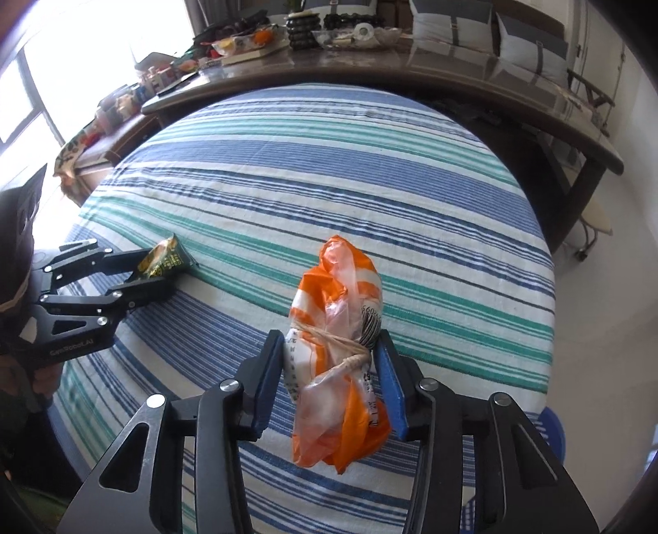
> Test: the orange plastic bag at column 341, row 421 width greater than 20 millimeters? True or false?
true
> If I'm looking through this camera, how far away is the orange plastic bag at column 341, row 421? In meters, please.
The camera is 0.09 meters from the orange plastic bag at column 341, row 421.
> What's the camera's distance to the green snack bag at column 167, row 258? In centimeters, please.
17 centimeters.
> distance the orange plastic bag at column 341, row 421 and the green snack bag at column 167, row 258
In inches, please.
approx 7 inches
